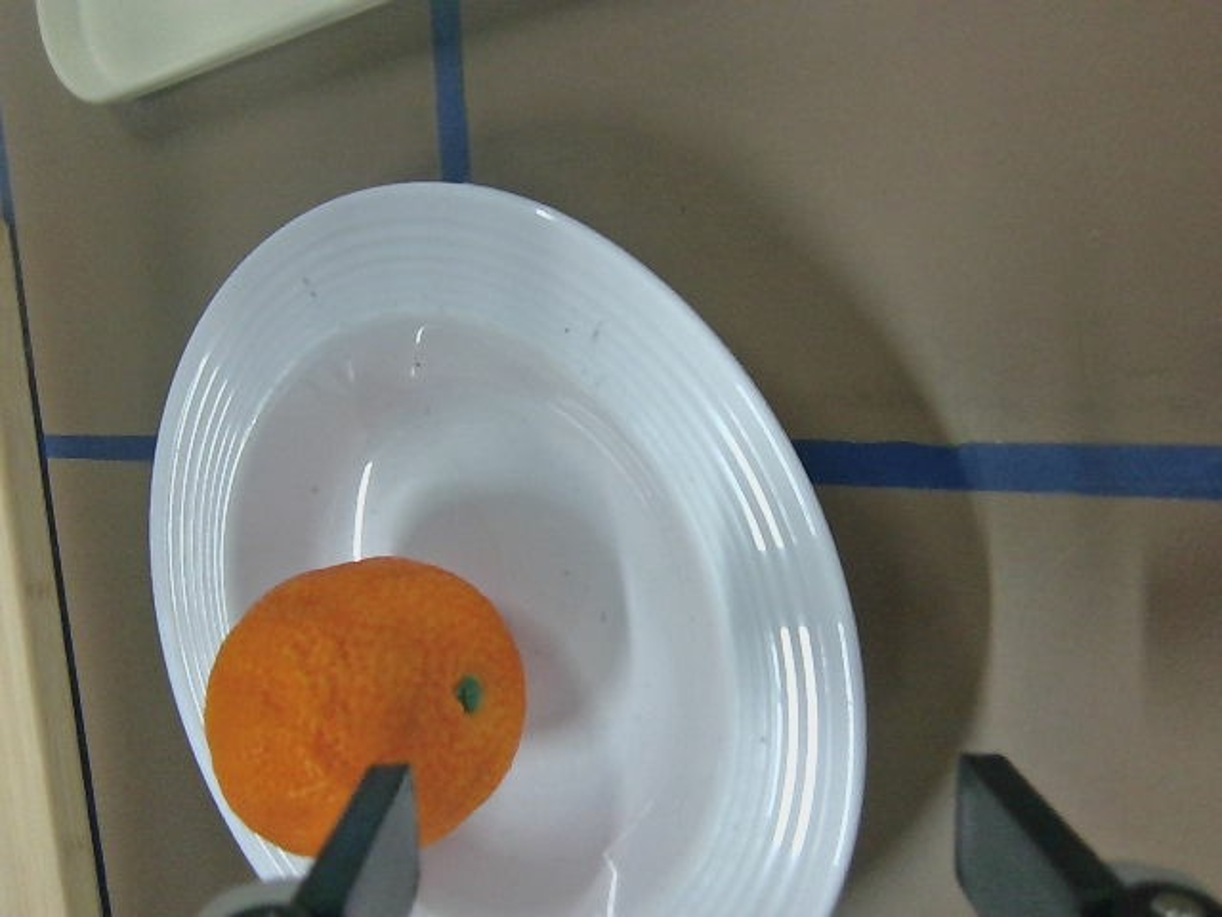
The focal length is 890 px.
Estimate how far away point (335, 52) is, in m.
0.249
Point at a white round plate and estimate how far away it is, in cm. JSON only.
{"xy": [440, 377], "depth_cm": 22.7}
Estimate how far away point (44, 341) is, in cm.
34.4
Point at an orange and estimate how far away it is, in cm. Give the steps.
Pixel: (379, 660)
Edges: (204, 721), (523, 688)
Size in the image = √((523 - 204)² + (721 - 688)²) = 321 px
Real size ≈ 7.4 cm
Distance = focal length × real size / size in the image = 890 × 7.4 / 321 = 20.5 cm
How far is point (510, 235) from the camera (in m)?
0.191
